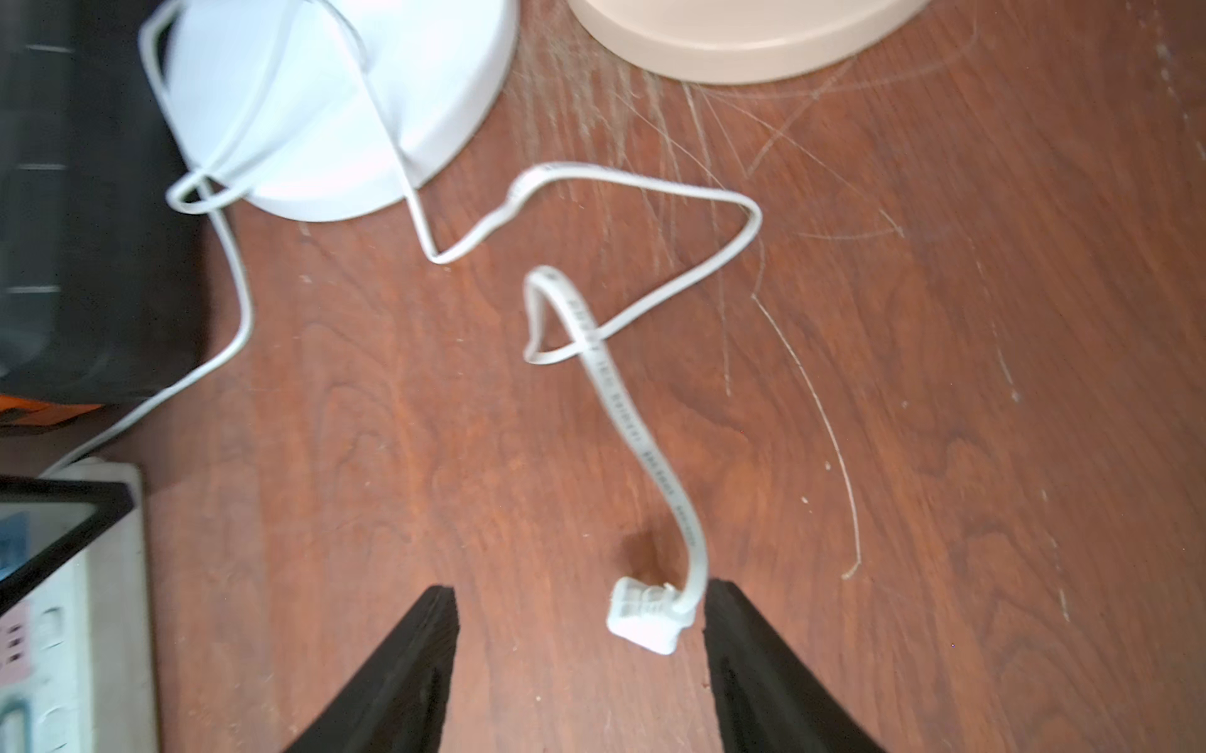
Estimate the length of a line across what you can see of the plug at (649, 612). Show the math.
Real size ≈ 2.9 cm
Edge pixels: (612, 597), (685, 628)
Size in the image = √((685 - 612)² + (628 - 597)²) = 79 px
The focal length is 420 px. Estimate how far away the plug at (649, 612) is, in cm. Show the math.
Distance = focal length · real size / size in the image = 420 · 2.9 / 79 = 15.4 cm
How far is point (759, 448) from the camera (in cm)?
17.9
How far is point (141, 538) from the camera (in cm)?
23.3
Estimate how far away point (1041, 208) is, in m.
0.173
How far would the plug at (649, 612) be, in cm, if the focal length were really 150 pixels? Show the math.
Distance = focal length · real size / size in the image = 150 · 2.9 / 79 = 5.5 cm
